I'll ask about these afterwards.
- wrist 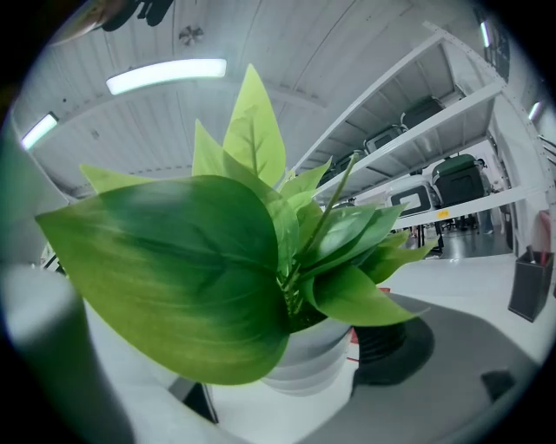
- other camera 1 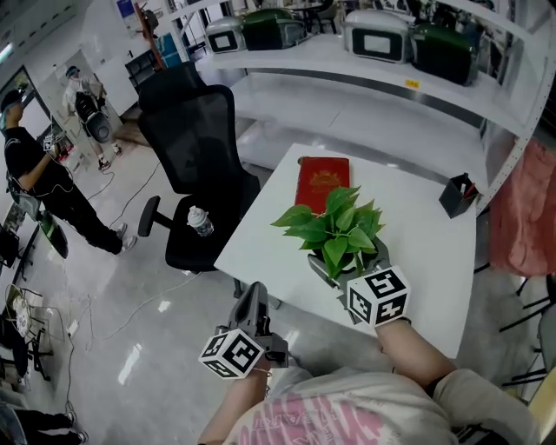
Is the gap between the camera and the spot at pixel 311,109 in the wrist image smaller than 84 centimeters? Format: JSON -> {"estimate": false}
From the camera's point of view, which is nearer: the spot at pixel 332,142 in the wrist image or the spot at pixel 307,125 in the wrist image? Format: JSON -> {"estimate": "spot at pixel 332,142 in the wrist image"}
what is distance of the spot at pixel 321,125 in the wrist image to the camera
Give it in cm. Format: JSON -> {"estimate_cm": 194.3}
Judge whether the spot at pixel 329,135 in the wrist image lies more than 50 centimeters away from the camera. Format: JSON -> {"estimate": true}
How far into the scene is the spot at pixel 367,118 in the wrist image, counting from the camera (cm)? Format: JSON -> {"estimate_cm": 80.2}
